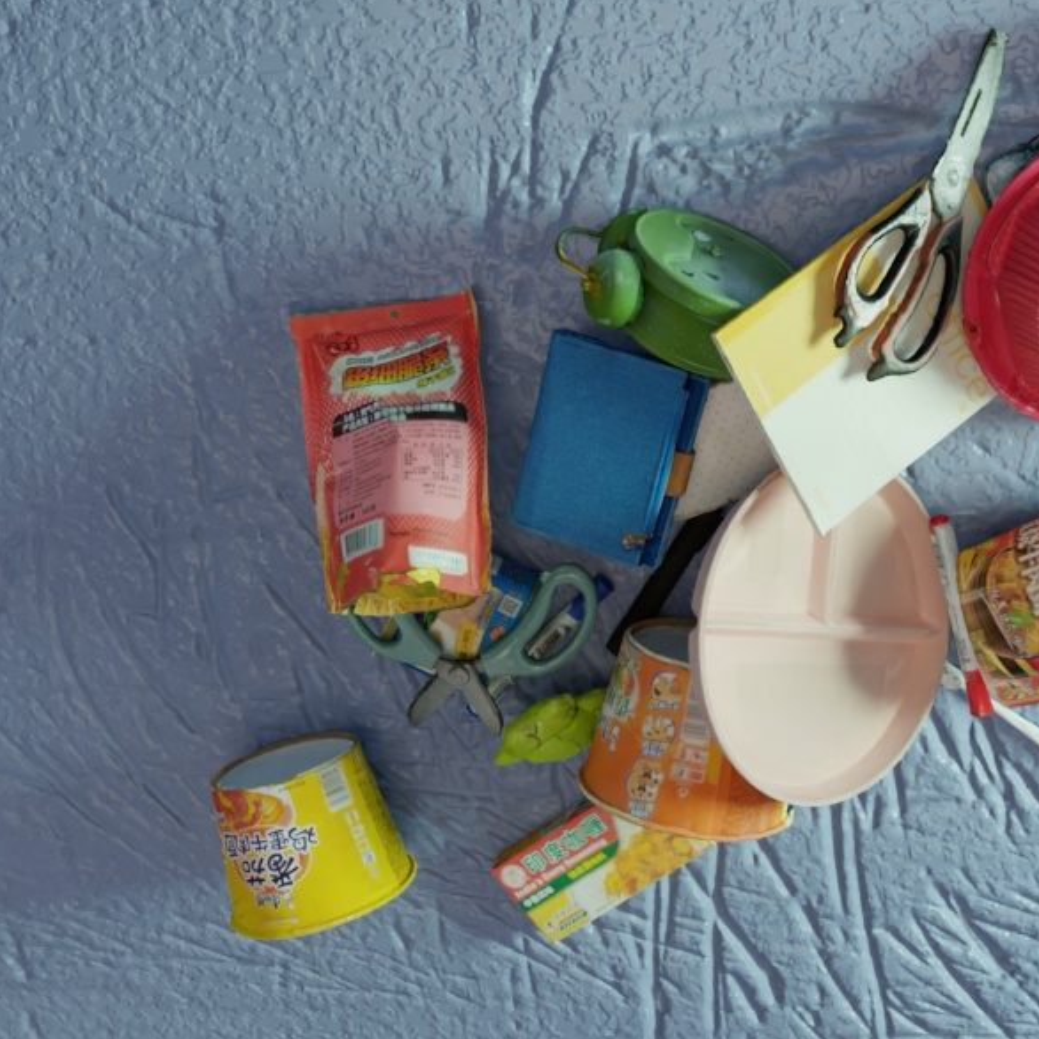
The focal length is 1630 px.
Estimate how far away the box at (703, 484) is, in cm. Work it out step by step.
Edge pixels: (543, 539), (741, 390)
Physical size parallel to the image plane ≈ 16.3 cm
Size in pixels = √((741 - 543)² + (539 - 390)²) = 248 px
Depth = focal length · physical size / size in pixels = 1630 · 16.3 / 248 = 107.1 cm
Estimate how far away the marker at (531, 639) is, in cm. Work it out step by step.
Edge pixels: (594, 574), (494, 696)
Physical size parallel to the image plane ≈ 11.2 cm
Size in pixels = √((594 - 494)² + (696 - 574)²) = 158 px
Depth = focal length · physical size / size in pixels = 1630 · 11.2 / 158 = 115.5 cm
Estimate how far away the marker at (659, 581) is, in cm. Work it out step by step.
Edge pixels: (711, 510), (614, 655)
Physical size parallel to the image plane ≈ 12.1 cm
Size in pixels = √((711 - 614)² + (655 - 510)²) = 174 px
Depth = focal length · physical size / size in pixels = 1630 · 12.1 / 174 = 113.4 cm
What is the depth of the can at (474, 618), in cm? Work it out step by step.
Edge pixels: (437, 646), (538, 571)
Physical size parallel to the image plane ≈ 8.8 cm
Size in pixels = √((538 - 437)² + (646 - 571)²) = 126 px
Depth = focal length · physical size / size in pixels = 1630 · 8.8 / 126 = 113.8 cm
